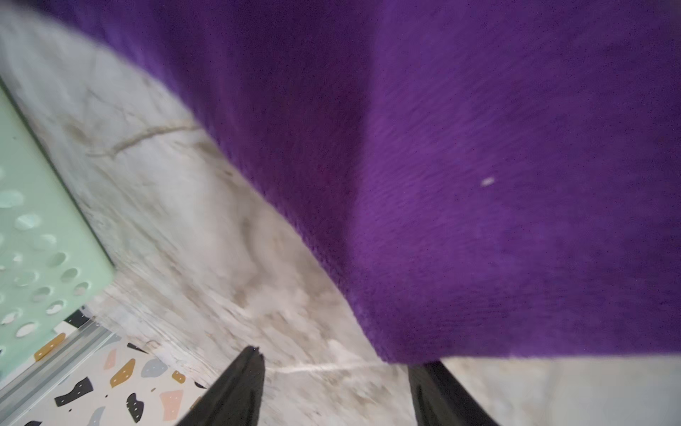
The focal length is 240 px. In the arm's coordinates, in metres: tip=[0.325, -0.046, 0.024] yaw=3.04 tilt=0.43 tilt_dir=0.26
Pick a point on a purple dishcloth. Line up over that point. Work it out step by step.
Purple dishcloth: pixel (457, 138)
Where the gripper would land: (347, 327)
Offset right in the image: about 0.023 m
Offset up in the image: about 0.081 m
Image right, in the arm's axes = (cos(yaw), sin(yaw)) = (cos(3.04), sin(3.04)) = (-0.995, 0.101)
Image up, in the arm's axes = (-sin(yaw), cos(yaw)) = (-0.101, -0.995)
Move = offset right * image right + offset up * image up = 0.023 * (-0.995, 0.101) + 0.081 * (-0.101, -0.995) = (-0.031, -0.078) m
Goal = tip + move = (0.325, -0.046) + (-0.031, -0.078) = (0.294, -0.124) m
Distance to move = sqrt((-0.031)^2 + (-0.078)^2) = 0.084 m
Lined up before the move (within 0.02 m)? 0.084 >= 0.02, so no
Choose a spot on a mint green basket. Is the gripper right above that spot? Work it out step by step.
Mint green basket: pixel (55, 265)
Where the gripper would land: (347, 327)
Offset right in the image: about -0.174 m
Offset up in the image: about -0.006 m (measured parallel to the ground, though from here the point appears above the landing spot)
Image right, in the arm's axes = (cos(yaw), sin(yaw)) = (cos(3.04), sin(3.04)) = (-0.995, 0.101)
Image up, in the arm's axes = (-sin(yaw), cos(yaw)) = (-0.101, -0.995)
Move = offset right * image right + offset up * image up = -0.174 * (-0.995, 0.101) + (-0.006) * (-0.101, -0.995) = (0.174, -0.012) m
Goal = tip + move = (0.325, -0.046) + (0.174, -0.012) = (0.499, -0.058) m
Distance to move = sqrt(0.174^2 + (-0.012)^2) = 0.174 m
Lined up (within 0.02 m)? 0.174 >= 0.02, so no
